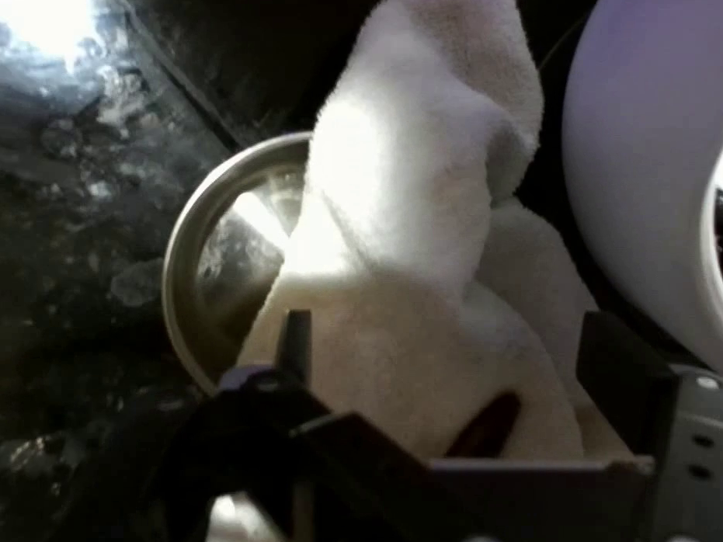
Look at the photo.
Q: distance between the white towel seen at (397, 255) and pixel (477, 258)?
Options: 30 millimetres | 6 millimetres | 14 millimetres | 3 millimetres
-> 30 millimetres
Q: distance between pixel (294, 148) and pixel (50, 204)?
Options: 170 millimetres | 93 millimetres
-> 93 millimetres
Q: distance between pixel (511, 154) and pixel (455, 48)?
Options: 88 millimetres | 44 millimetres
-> 44 millimetres
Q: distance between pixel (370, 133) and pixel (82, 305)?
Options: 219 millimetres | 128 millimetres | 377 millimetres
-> 128 millimetres
